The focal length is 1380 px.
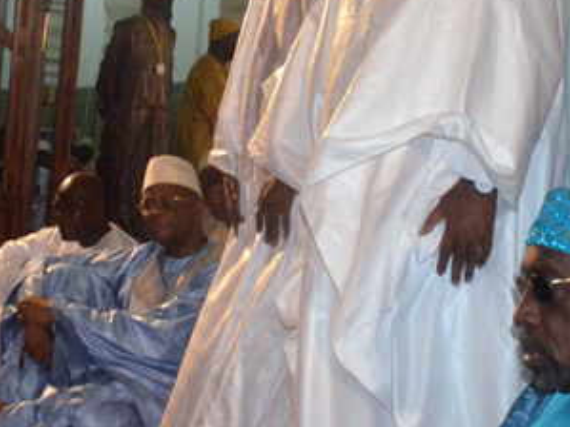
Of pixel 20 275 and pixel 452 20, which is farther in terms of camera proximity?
pixel 20 275

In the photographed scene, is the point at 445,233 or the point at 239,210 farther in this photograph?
the point at 239,210

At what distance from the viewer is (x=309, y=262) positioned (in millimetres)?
3089

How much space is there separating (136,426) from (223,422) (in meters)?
0.80

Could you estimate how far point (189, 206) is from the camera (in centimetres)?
488

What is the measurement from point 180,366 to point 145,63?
4.44 m

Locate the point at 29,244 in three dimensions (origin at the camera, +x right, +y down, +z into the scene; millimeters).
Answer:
(-1074, 132, 5749)

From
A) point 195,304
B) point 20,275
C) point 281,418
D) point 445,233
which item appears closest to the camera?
point 445,233

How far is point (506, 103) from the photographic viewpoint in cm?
293

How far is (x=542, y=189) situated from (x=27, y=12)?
17.9 ft

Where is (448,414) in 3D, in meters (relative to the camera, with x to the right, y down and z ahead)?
(0.35, 0.43, 2.97)

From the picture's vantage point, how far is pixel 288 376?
3477 millimetres

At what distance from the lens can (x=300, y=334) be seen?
3.04 metres

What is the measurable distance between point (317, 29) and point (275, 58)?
0.59 m

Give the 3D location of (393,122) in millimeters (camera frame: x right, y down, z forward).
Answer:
(229, -192, 2932)

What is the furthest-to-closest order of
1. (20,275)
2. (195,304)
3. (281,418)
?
(20,275) → (195,304) → (281,418)

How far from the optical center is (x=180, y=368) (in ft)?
13.7

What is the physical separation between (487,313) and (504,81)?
501 millimetres

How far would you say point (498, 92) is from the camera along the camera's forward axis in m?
2.94

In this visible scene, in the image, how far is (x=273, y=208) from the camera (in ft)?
11.7

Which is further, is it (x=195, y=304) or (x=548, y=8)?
(x=195, y=304)

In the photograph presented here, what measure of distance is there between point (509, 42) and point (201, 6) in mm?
7834

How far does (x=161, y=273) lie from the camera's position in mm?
4886
